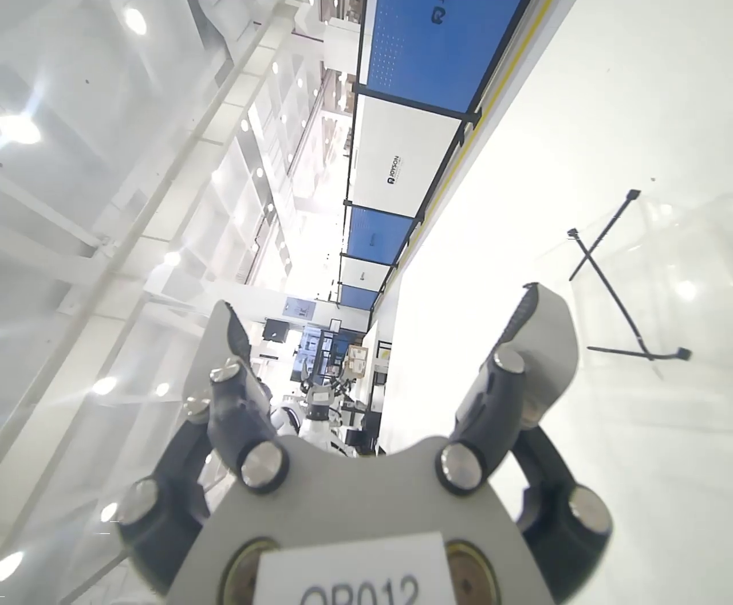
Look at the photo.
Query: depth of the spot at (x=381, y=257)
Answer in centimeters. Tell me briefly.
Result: In this image, the depth of the spot at (x=381, y=257) is roughly 338.7 cm.
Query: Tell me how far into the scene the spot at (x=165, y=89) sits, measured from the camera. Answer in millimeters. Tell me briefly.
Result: The distance from the camera to the spot at (x=165, y=89) is 2597 mm.
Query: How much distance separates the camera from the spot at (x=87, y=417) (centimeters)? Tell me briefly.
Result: In this image, the depth of the spot at (x=87, y=417) is roughly 256.3 cm.
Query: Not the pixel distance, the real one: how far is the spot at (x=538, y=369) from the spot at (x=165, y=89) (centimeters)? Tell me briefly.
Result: The Euclidean distance from the spot at (x=538, y=369) to the spot at (x=165, y=89) measures 395.1 cm.
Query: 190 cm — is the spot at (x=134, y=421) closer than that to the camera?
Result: no
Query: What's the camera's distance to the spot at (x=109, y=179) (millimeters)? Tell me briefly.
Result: Relative to the camera, the spot at (x=109, y=179) sits at a depth of 2325 mm.
